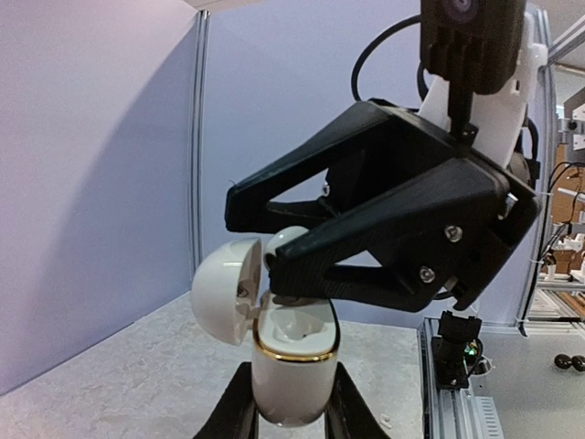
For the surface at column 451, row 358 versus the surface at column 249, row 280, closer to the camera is the surface at column 249, row 280.
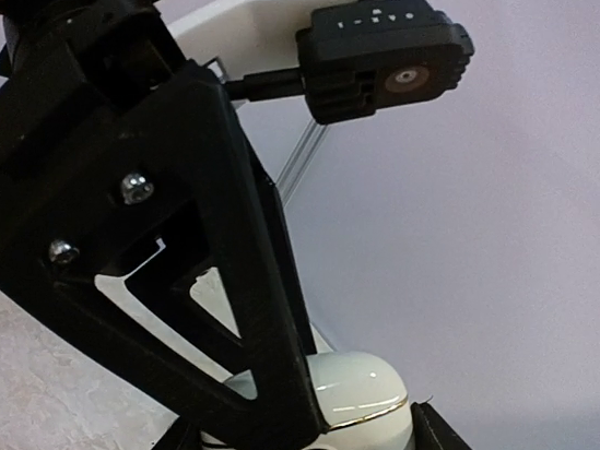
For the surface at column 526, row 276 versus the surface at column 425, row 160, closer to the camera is the surface at column 526, row 276.
